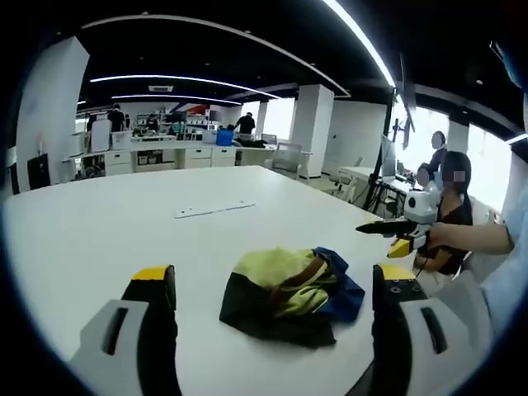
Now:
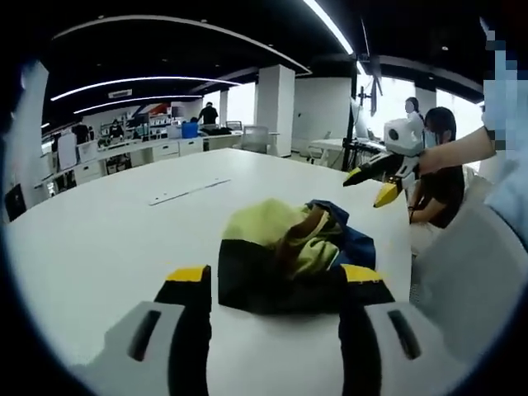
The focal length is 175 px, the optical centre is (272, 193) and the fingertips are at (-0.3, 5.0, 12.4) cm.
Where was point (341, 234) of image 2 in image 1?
[335, 283]
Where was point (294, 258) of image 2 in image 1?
[284, 301]
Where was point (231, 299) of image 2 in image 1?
[229, 318]
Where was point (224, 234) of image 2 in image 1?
[235, 268]
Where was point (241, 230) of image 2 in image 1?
[248, 269]
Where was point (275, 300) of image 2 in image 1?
[263, 328]
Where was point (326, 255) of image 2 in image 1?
[314, 301]
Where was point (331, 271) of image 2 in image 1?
[316, 314]
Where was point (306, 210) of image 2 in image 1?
[310, 256]
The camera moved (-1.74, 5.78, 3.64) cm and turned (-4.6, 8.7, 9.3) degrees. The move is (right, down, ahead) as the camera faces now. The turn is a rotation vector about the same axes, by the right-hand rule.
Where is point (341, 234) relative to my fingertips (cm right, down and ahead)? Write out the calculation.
Same point in image 1: (335, 283)
Lens distortion: too large to triangulate
Depth ≈ 26.6 cm
Right of the camera ≈ 11.4 cm
Down from the camera ≈ 6.8 cm
From the fingertips = (right, down, depth) − fingertips = (11.4, 6.8, 26.6) − (-0.3, 5.0, 12.4) = (11.7, 1.8, 14.2) cm
Is that point where the fingertips would close? no
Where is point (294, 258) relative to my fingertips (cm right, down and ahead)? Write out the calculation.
Same point in image 1: (284, 301)
Lens distortion: too large to triangulate
Depth ≈ 18.8 cm
Right of the camera ≈ 2.5 cm
Down from the camera ≈ 7.4 cm
From the fingertips = (right, down, depth) − fingertips = (2.5, 7.4, 18.8) − (-0.3, 5.0, 12.4) = (2.8, 2.4, 6.4) cm
Is that point where the fingertips would close? no
